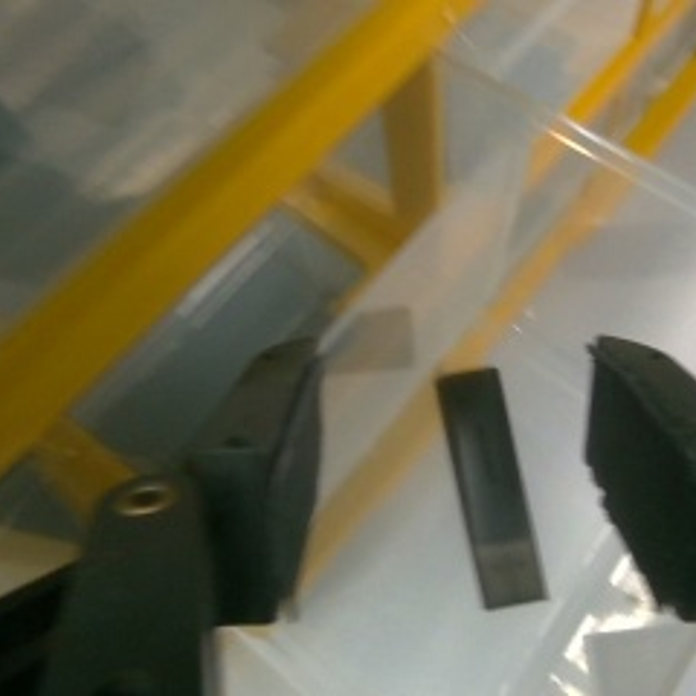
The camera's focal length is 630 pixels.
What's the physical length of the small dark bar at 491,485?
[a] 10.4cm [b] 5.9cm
[b] 5.9cm
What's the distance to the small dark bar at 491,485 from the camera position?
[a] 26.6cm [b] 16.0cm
[b] 16.0cm
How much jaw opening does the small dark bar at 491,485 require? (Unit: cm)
1.5cm.
